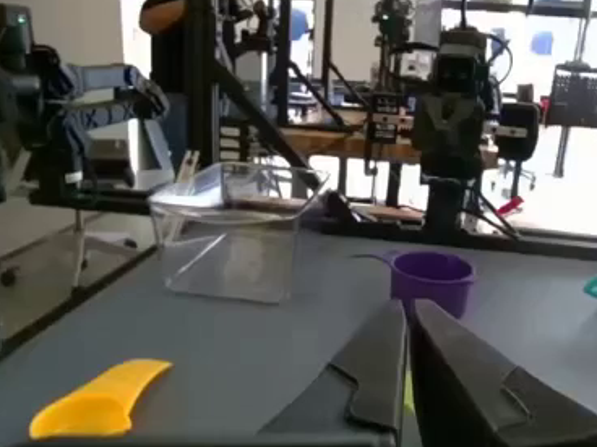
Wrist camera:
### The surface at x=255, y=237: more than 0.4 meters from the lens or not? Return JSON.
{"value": true}

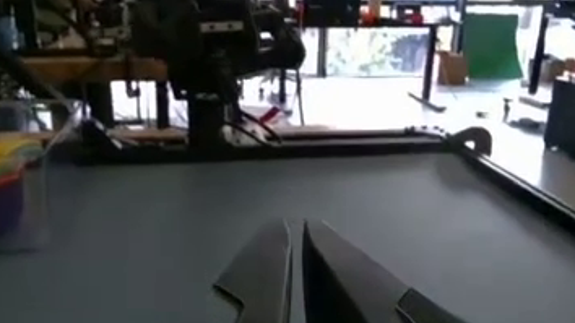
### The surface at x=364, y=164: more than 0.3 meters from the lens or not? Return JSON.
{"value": true}

